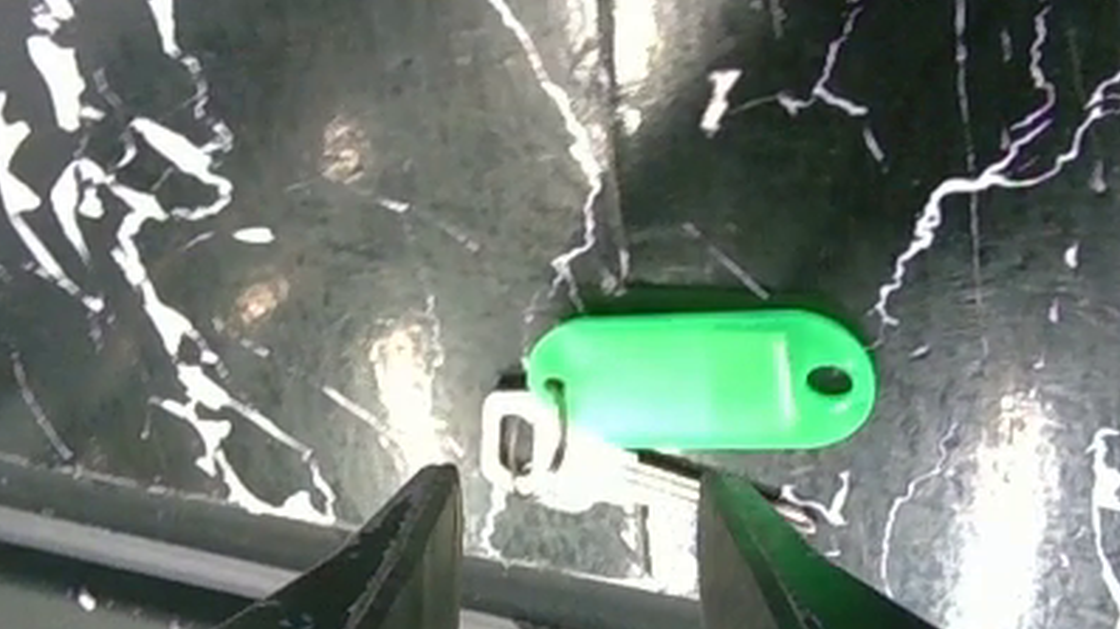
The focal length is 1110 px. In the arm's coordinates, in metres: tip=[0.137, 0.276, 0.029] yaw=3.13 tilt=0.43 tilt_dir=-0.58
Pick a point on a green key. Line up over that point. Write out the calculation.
Green key: at (765, 376)
Going straight down, the gripper lands at: (621, 422)
Error right in the image ~ 0.020 m
Error up in the image ~ 0.014 m
Image right, in the arm's axes = (cos(yaw), sin(yaw)) = (cos(3.13), sin(3.13)) = (-1.000, 0.012)
Image up, in the arm's axes = (-sin(yaw), cos(yaw)) = (-0.012, -1.000)
Move = error right * image right + error up * image up = 0.020 * (-1.000, 0.012) + 0.014 * (-0.012, -1.000) = (-0.020, -0.014) m
Goal = tip + move = (0.137, 0.276) + (-0.020, -0.014) = (0.117, 0.262) m
Length of the move = sqrt((-0.020)**2 + (-0.014)**2) = 0.024 m
Already lined up (within 0.02 m)? 0.024 >= 0.02, so no
